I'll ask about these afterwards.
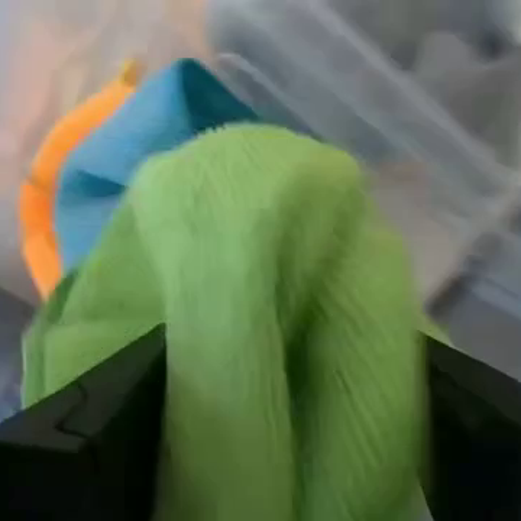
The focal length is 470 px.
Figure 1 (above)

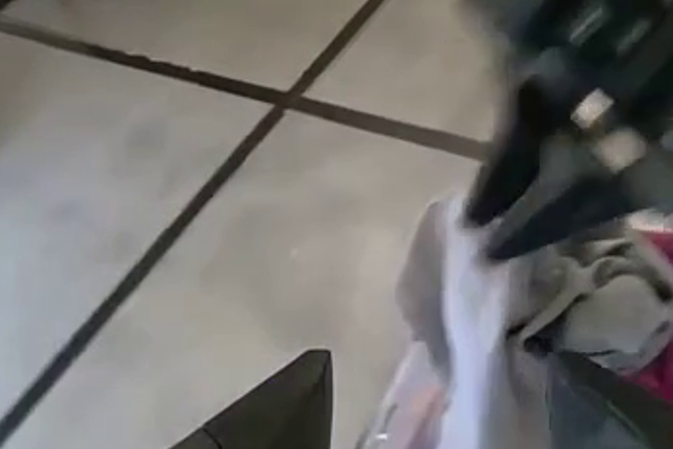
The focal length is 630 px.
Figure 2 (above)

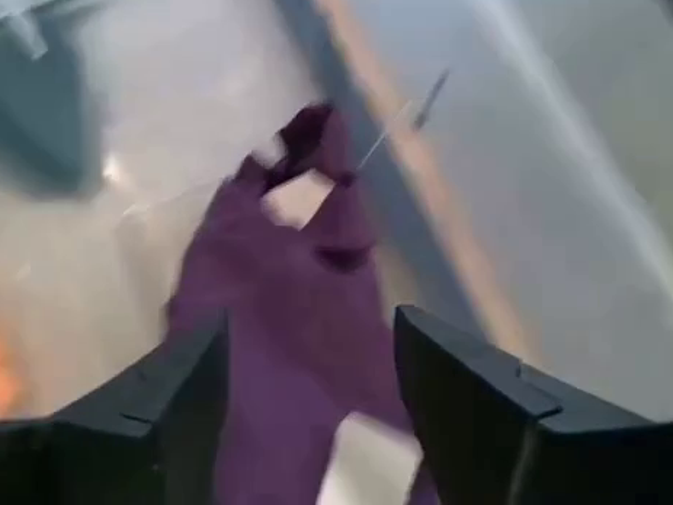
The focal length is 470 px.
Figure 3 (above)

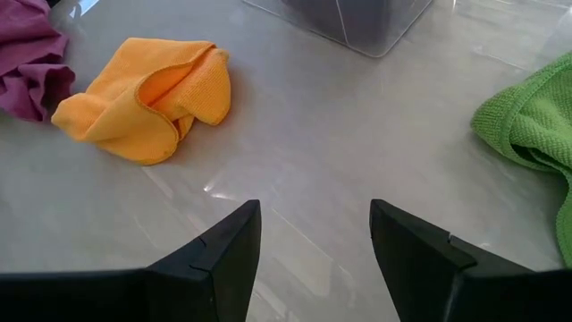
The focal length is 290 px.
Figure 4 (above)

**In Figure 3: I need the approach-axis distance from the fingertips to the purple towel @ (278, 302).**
About 0.092 m

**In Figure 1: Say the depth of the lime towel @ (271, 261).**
About 0.084 m

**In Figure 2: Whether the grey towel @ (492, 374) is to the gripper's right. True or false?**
True

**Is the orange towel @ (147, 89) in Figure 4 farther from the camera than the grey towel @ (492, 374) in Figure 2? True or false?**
False

